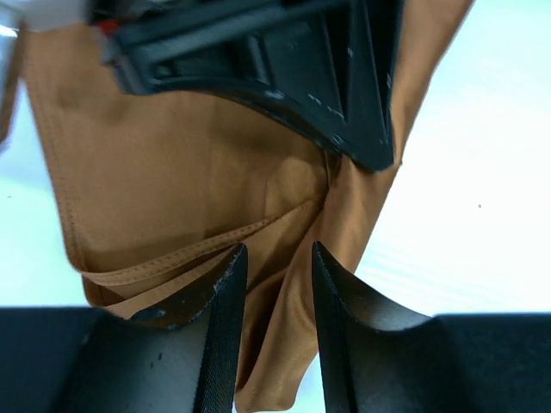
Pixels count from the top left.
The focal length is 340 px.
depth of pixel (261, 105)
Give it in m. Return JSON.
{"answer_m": 0.140}
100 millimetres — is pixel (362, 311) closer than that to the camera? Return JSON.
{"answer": true}
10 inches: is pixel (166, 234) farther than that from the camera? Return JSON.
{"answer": false}
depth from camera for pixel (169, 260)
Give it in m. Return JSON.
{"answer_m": 0.181}
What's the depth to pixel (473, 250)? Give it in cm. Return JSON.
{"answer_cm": 18.1}
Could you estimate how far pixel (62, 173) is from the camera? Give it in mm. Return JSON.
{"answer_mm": 190}
